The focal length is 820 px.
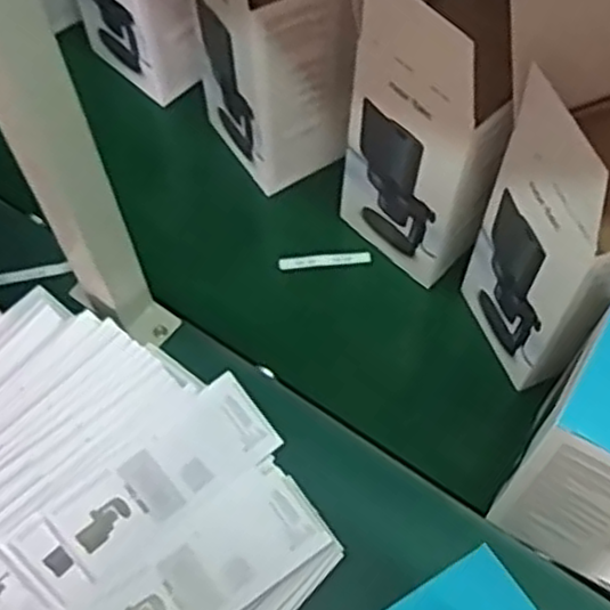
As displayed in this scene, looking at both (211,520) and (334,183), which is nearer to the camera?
(211,520)

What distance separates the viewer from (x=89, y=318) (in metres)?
0.70

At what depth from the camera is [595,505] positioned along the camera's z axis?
0.50 meters

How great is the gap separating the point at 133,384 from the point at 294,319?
0.645 feet

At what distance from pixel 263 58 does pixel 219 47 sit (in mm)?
80

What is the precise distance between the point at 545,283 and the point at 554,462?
0.495 feet

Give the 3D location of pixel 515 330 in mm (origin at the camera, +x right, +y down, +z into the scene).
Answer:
(178, 21, 674)

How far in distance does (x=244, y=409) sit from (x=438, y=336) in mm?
217

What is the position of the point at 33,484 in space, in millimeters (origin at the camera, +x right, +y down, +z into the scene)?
(-204, 137, 638)

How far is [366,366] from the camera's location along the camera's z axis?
79.6 centimetres

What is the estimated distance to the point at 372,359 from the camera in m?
0.80

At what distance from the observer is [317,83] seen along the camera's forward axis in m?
0.74

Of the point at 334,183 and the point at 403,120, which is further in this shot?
the point at 334,183

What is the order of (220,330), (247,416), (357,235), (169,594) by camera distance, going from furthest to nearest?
(220,330)
(357,235)
(247,416)
(169,594)

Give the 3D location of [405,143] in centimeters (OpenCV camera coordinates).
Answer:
(8.0, -12.7, 64.3)

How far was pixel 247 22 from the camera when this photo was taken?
63.1 centimetres

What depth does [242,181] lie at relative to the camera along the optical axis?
0.88 m

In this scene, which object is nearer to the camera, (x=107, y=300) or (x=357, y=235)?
(x=107, y=300)

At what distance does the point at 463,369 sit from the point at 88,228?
380 millimetres

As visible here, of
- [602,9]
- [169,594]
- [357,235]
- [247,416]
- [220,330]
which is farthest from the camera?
[220,330]

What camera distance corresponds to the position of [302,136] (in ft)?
2.56

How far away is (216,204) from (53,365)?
0.932 ft

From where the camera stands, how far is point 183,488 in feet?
2.15
